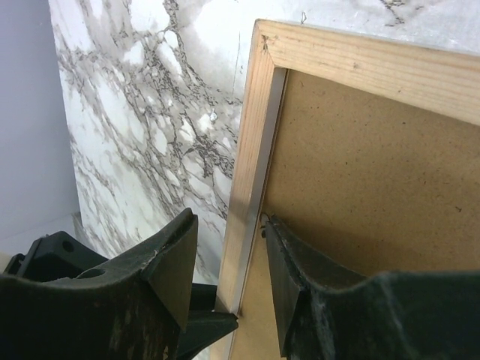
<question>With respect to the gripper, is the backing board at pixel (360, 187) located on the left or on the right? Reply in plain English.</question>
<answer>To line up with the backing board at pixel (360, 187), the gripper must shift right.</answer>
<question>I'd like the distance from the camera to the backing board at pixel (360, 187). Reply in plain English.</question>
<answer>Relative to the camera, the backing board at pixel (360, 187) sits at a depth of 4.4 inches.</answer>
